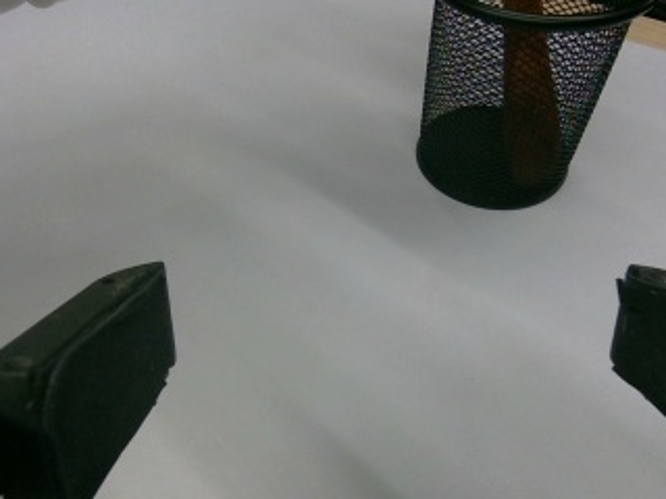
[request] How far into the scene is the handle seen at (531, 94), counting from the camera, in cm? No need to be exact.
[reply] 18 centimetres
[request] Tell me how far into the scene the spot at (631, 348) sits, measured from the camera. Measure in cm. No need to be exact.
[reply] 8 centimetres
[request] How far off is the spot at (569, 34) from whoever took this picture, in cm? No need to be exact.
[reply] 16 centimetres
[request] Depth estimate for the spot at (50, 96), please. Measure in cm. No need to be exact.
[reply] 32 centimetres
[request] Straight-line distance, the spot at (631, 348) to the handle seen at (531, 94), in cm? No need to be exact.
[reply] 13 centimetres
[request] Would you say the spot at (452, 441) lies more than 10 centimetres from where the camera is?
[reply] yep
